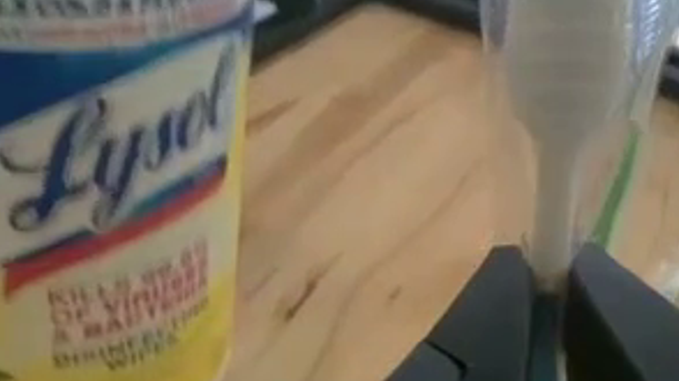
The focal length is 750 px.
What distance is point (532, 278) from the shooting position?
0.09 m

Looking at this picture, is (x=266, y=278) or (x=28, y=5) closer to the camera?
(x=28, y=5)

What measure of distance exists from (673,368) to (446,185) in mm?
378

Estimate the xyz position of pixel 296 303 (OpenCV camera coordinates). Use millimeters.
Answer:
(-18, 51, 354)

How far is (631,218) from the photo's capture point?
43.2cm

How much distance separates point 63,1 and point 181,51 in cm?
3.2

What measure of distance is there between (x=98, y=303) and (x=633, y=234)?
30.4 centimetres

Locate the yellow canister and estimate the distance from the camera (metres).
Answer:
(26, 107), 0.191 metres

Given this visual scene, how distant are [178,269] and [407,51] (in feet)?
1.26

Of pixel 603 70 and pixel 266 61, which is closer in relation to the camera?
pixel 603 70

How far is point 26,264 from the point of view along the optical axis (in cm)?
21.8

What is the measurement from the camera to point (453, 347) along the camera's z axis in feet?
0.24

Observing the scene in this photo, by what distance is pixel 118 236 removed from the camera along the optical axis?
22.1cm

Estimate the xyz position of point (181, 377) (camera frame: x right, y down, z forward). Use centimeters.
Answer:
(-5.2, 6.3, 27.3)

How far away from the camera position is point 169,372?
26.6cm

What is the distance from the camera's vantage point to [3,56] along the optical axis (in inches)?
7.21

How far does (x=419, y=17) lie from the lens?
25.64 inches

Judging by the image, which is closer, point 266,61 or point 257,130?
point 257,130
